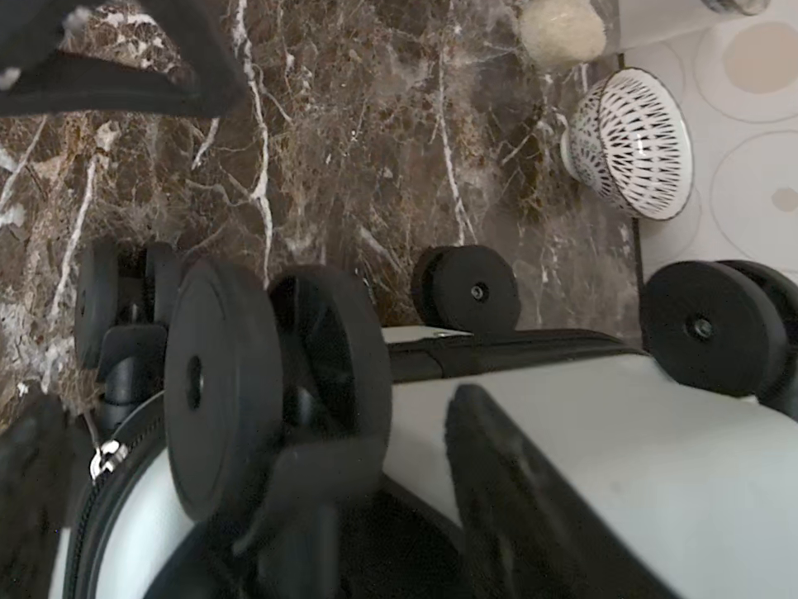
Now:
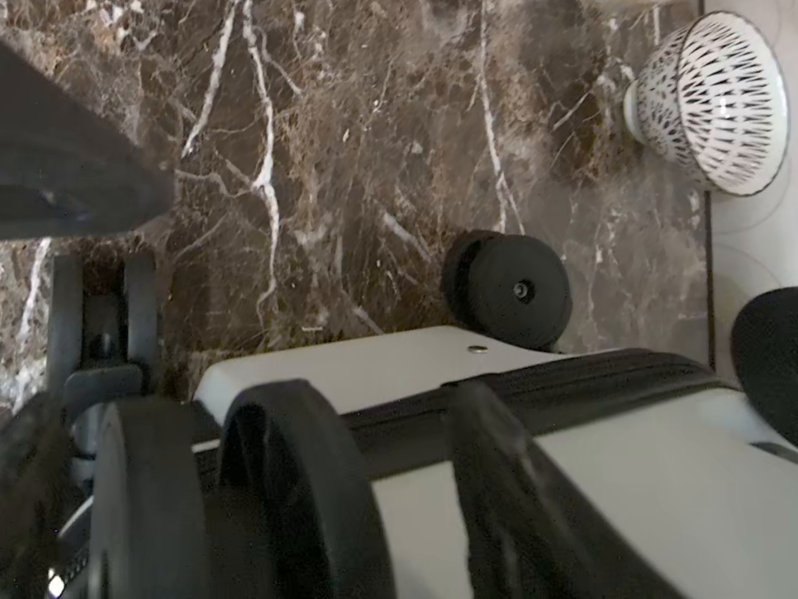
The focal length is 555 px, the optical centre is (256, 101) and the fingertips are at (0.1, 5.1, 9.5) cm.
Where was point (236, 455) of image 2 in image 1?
[286, 305]
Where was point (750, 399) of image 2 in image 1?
[655, 359]
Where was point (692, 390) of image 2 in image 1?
[613, 353]
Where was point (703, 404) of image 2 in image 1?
[621, 362]
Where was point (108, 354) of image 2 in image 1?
[136, 319]
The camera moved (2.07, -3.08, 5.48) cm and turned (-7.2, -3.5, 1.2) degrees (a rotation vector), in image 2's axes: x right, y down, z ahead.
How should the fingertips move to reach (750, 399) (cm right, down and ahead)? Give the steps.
In image 1: (655, 359)
Lens distortion: small
Without the rotation = (655, 359) rotated by (7.2, 3.5, -1.2) degrees = (692, 280)
Disparity in y = 280 - 399 = -119 px
Pixels from centre = 280 - 101 = 179 px
Depth = (focal length * move down - pixels from centre * move ahead) / disparity = (555 * (-3.08) - 179 * 5.48) / (-119) = (-1709.4 - 980.92) / (-119) = -2690.32 / (-119) = 22.6 cm
Right of the camera: about 20.2 cm
Down from the camera: about 11.4 cm
Offset = (right, down, depth) - fingertips = (20.2, 11.4, 22.6) - (0.1, 5.1, 9.5) = (20.1, 6.3, 13.1) cm
Between the fingers? no
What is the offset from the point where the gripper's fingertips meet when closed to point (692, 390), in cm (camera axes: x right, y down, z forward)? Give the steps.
In image 1: (613, 353)
Lens distortion: small
Without the rotation = (613, 353) rotated by (7.2, 3.5, -1.2) degrees = (649, 274)
Disparity in y = 274 - 390 = -116 px
Pixels from centre = 274 - 101 = 173 px
Depth = (focal length * move down - pixels from centre * move ahead) / disparity = (555 * (-3.08) - 173 * 5.48) / (-116) = (-1709.4 - 948.04) / (-116) = -2657.44 / (-116) = 22.9 cm
Right of the camera: about 18.0 cm
Down from the camera: about 11.2 cm
Offset = (right, down, depth) - fingertips = (18.0, 11.2, 22.9) - (0.1, 5.1, 9.5) = (17.9, 6.1, 13.4) cm
Between the fingers? no
